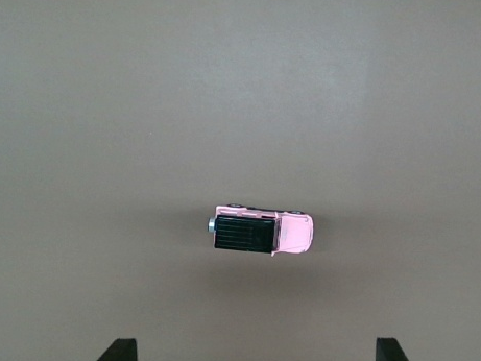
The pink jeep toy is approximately 0.052 m in width.
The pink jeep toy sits 0.489 m from the camera.
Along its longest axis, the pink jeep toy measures 0.129 m.
